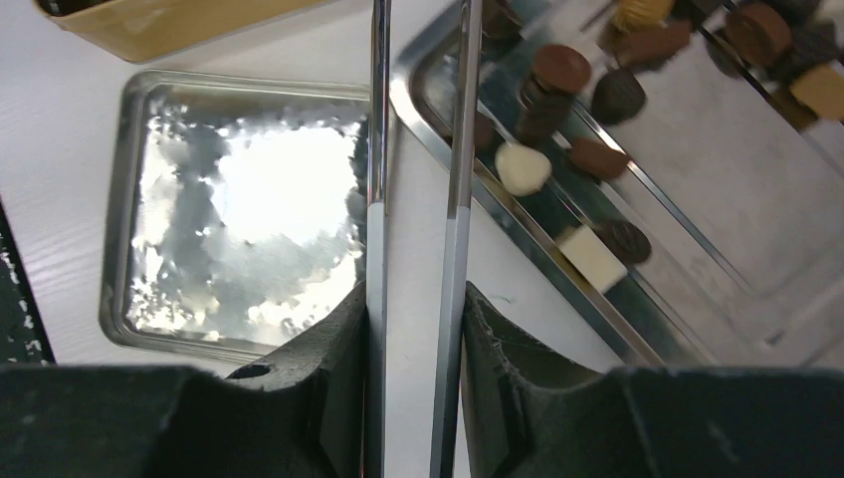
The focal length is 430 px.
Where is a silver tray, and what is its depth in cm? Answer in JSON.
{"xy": [236, 259], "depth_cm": 28.4}
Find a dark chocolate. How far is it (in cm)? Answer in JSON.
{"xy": [619, 234], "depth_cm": 25.1}
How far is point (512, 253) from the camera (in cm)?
27.2
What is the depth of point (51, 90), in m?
0.297
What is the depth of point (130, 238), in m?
0.290
